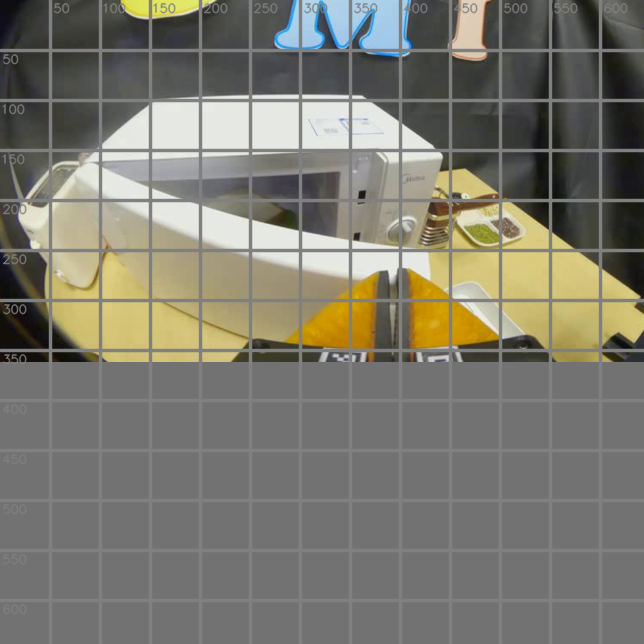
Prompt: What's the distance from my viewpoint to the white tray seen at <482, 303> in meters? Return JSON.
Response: {"value_m": 0.334}

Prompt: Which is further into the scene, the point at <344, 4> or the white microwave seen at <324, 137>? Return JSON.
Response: {"value": "point at <344, 4>"}

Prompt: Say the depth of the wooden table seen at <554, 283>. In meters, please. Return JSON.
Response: {"value_m": 0.365}

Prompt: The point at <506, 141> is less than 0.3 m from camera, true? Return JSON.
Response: {"value": false}

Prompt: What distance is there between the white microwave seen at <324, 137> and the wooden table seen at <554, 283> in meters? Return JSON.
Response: {"value_m": 0.541}

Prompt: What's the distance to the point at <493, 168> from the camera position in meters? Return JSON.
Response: {"value_m": 0.816}

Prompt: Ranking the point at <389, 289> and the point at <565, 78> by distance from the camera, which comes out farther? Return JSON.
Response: {"value": "point at <565, 78>"}

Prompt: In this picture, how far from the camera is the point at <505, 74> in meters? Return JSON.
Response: {"value_m": 0.689}

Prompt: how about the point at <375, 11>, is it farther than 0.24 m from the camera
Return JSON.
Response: {"value": true}

